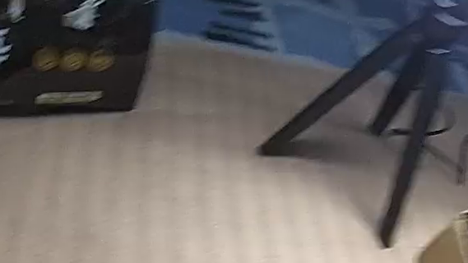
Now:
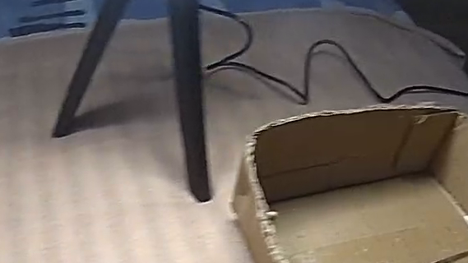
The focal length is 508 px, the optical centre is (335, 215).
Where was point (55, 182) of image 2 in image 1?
[271, 198]
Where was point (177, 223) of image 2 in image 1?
[370, 262]
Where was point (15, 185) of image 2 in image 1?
[234, 190]
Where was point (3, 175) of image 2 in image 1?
[222, 178]
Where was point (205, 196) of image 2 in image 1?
[387, 244]
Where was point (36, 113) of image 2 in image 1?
[244, 126]
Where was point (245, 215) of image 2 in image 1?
out of view
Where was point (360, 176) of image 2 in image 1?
out of view
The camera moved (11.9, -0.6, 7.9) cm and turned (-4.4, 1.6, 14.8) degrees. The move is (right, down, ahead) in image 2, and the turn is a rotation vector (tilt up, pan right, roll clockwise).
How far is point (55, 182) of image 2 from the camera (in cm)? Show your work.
Same point in image 1: (271, 198)
Lens distortion: too large to triangulate
Depth ~ 29.4 cm
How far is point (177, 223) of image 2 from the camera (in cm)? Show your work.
Same point in image 1: (370, 262)
Lens distortion: too large to triangulate
Depth ~ 30.2 cm
